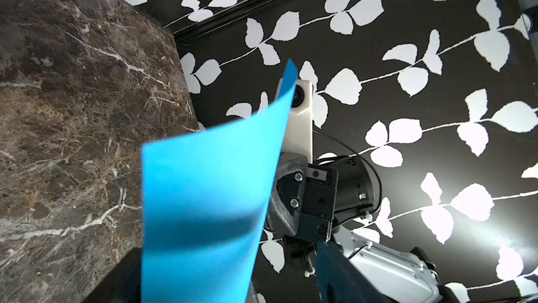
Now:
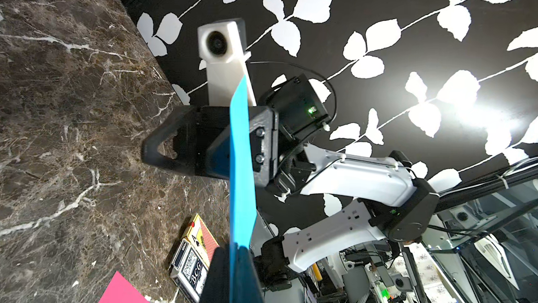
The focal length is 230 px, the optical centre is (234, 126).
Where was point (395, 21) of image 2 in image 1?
[417, 121]
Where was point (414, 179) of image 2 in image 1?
[440, 287]
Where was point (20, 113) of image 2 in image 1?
[80, 116]
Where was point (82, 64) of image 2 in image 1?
[135, 85]
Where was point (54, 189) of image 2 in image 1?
[87, 200]
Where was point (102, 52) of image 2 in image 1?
[152, 78]
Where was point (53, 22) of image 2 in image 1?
[122, 43]
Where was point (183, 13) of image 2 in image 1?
[225, 63]
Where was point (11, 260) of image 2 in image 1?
[33, 266]
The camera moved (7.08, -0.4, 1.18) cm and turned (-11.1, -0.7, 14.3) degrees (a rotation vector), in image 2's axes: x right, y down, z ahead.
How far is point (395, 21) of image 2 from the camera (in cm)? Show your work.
Match in image 1: (417, 121)
Lens distortion: small, but non-square pixels can throw off triangulation
Depth by eye ≈ 62.7 cm
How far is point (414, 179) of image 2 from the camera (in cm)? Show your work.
Match in image 1: (440, 287)
Lens distortion: small, but non-square pixels can throw off triangulation
Depth by eye ≈ 33.7 cm
